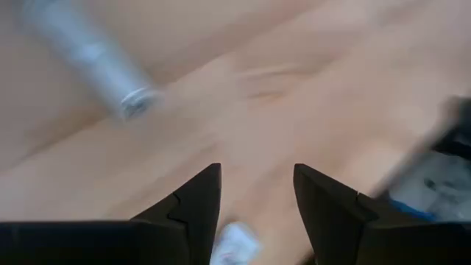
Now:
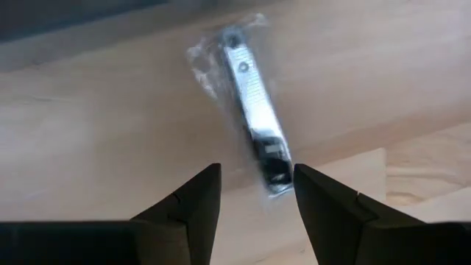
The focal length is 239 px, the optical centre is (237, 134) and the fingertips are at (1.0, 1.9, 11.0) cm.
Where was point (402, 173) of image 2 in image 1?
[255, 74]
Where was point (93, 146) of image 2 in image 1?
out of view
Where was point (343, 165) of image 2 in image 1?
[199, 76]
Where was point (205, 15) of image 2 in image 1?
out of view
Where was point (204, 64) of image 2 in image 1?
out of view
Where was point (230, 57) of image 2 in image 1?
out of view
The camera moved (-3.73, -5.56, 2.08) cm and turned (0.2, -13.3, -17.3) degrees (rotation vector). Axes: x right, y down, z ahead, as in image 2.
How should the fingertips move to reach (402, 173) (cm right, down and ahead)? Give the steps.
Match in image 1: (255, 74)
Lens distortion: small
With the camera's turn undone = (255, 74) rotated by (-0.2, 13.3, 17.3) degrees = (330, 89)
Shift in y = 89 - 173 = -84 px
Pixels from centre = 89 - 134 = -45 px
Depth = (focal length · move down - pixels from centre · move ahead) / shift = (239 · (-5.56) - (-45) · 2.08) / (-84) = (-1328.84 - (-93.6)) / (-84) = -1235.24 / (-84) = 14.7 cm
Right of the camera ≈ 10.3 cm
Down from the camera ≈ 2.4 cm
From the fingertips = (right, down, depth) - fingertips = (10.3, 2.4, 14.7) - (1.0, 1.9, 11.0) = (9.3, 0.5, 3.7) cm
Would the fingertips close on that exact spot? no
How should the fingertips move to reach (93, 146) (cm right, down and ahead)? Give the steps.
Match in image 1: out of view, so can't triangulate
Estimated depth ≈ 10.9 cm
Right of the camera = (x - centre x) · depth / focal length = (93 - 237) · 10.9 / 239 = -6.6 cm
Down from the camera = (y - centre y) · depth / focal length = (146 - 134) · 10.9 / 239 = 0.5 cm
From the fingertips = (right, down, depth) - fingertips = (-6.6, 0.5, 10.9) - (1.0, 1.9, 11.0) = (-7.6, -1.4, -0.1) cm
Would the fingertips close on that exact spot? no
